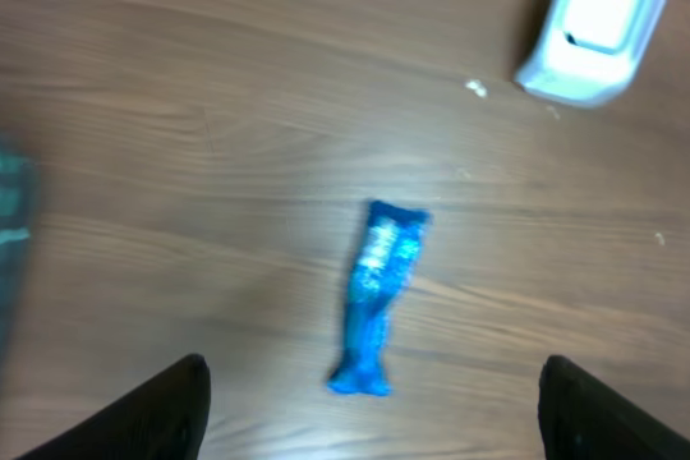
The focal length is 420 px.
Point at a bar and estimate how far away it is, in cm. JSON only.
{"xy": [380, 294], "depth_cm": 38.5}
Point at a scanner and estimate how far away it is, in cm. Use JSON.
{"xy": [592, 45], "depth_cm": 38.0}
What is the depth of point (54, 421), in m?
0.37
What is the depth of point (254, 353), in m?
0.40
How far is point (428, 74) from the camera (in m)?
0.42
